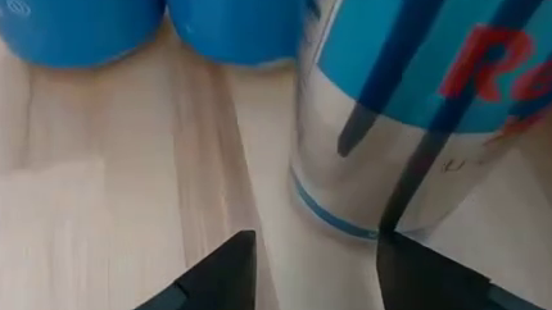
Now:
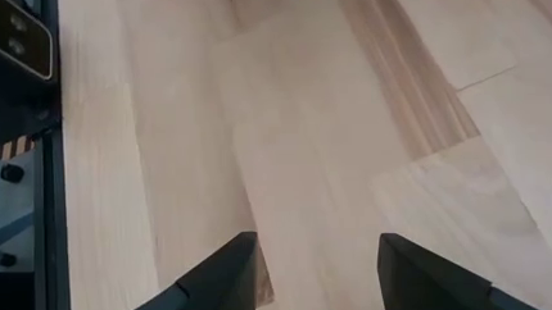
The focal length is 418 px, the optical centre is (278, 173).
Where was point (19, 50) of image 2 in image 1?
out of view
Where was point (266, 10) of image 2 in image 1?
[71, 145]
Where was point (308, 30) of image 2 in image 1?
[119, 197]
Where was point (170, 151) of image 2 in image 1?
out of view
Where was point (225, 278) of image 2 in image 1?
on the gripper
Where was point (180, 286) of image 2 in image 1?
on the gripper
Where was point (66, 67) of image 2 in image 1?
out of view
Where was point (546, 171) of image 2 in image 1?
out of view
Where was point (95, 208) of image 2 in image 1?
out of view
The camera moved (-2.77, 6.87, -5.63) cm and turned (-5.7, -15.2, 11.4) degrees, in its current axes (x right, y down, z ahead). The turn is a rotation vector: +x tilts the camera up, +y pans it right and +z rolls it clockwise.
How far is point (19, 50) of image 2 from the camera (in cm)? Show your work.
In image 1: out of view, so can't triangulate
Depth by eye ≈ 21.5 cm
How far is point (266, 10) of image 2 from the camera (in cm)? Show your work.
In image 1: (71, 145)
Lens distortion: small
Corrected for the turn = (71, 145) rotated by (5.7, 15.2, -11.4) degrees = (189, 135)
Disparity in y = 135 - 10 = 125 px
Pixels from centre = 135 - 173 = -38 px
Depth = (focal length * move down - pixels from centre * move ahead) / disparity = (418 * 6.87 - (-38) * (-5.63)) / 125 = (2871.66 - 213.94) / 125 = 2657.72 / 125 = 21.3 cm
